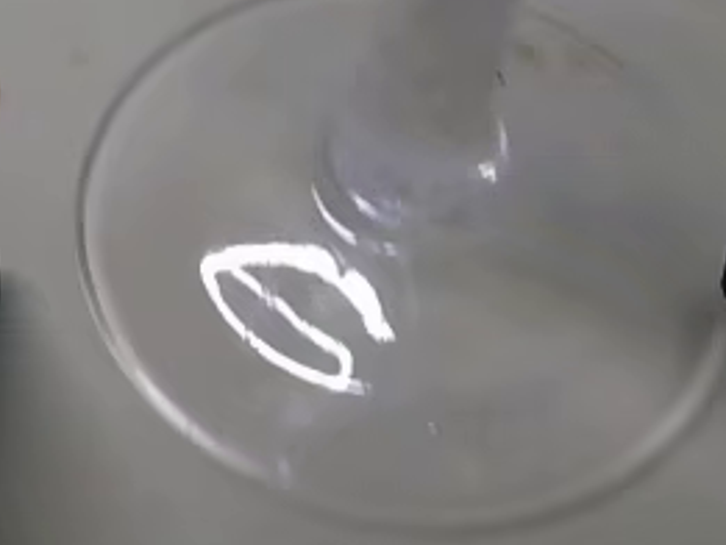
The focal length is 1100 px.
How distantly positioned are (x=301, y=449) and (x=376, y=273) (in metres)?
0.020

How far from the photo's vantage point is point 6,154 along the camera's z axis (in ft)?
0.372

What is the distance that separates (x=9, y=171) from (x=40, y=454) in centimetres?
3.2

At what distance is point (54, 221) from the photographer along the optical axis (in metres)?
0.110

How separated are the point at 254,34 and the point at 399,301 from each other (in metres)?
0.037

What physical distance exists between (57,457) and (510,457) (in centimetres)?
4.1

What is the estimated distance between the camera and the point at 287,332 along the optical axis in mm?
108

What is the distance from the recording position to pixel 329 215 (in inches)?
4.49

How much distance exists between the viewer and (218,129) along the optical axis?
11.8cm

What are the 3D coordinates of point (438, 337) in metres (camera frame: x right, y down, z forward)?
(0.007, 0.006, 0.108)

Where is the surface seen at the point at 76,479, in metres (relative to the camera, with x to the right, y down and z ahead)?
(-0.026, 0.018, 0.097)

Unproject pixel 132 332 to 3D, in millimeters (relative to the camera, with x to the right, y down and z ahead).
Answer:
(-23, 6, 106)

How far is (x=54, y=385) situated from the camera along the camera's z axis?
0.102 m

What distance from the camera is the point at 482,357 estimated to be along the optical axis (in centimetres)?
10.8

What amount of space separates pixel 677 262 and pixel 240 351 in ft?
0.147

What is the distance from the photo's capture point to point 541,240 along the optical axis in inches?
4.45

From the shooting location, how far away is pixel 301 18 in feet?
0.414
